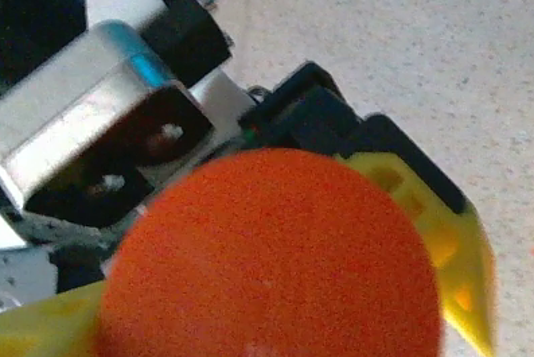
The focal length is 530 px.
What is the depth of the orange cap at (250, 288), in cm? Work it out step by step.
True size ≈ 4.5 cm
Edges: (106, 288), (435, 288)
Apparent size = 435 − 106 = 329 px
Distance from the camera = focal length × true size / apparent size = 530 × 4.5 / 329 = 7.2 cm
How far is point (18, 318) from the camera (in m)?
0.074
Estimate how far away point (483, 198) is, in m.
0.365
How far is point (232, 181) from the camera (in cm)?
7.6
